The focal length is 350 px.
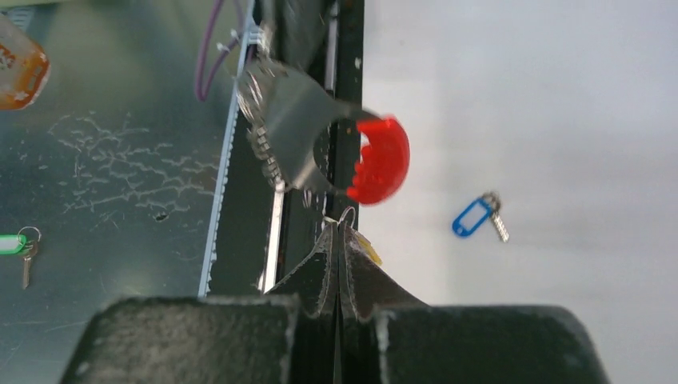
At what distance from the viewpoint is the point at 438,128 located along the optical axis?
407mm

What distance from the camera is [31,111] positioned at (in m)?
0.451

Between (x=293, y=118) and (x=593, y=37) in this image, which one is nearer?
(x=293, y=118)

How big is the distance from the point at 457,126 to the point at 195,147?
315 millimetres

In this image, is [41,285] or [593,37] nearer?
[41,285]

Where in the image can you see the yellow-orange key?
(368,247)

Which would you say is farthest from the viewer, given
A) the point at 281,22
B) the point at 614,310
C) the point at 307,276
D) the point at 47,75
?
the point at 47,75

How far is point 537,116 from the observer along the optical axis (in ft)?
1.321

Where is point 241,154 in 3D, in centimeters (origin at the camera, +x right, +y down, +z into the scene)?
(-11.9, -4.4, 40.7)

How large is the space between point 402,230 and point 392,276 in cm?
4.9

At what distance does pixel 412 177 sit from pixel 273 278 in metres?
0.187

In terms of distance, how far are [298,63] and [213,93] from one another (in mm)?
344

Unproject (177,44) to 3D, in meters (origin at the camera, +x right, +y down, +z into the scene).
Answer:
(-0.227, -0.205, 0.474)

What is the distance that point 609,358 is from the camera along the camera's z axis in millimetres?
315

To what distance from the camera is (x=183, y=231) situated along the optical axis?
380 mm

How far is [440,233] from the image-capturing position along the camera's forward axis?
36.5 centimetres

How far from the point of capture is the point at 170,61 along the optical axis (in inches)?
18.32

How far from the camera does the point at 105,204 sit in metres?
0.397
